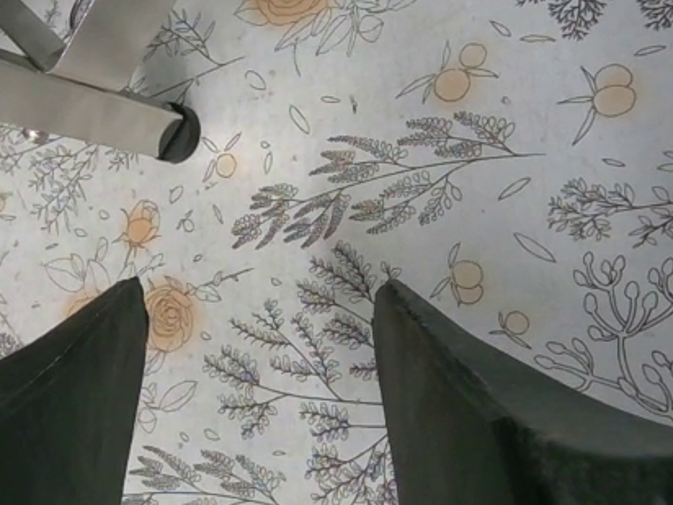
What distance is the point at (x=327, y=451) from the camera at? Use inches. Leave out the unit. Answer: 9.7
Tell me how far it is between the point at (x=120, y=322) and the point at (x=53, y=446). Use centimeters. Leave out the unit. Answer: 3.9
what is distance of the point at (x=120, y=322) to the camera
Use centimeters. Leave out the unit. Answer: 12.1
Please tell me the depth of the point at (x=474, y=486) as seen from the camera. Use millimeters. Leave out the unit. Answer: 84
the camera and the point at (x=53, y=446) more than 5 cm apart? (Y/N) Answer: Y
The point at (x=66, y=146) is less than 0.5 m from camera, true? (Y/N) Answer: Y
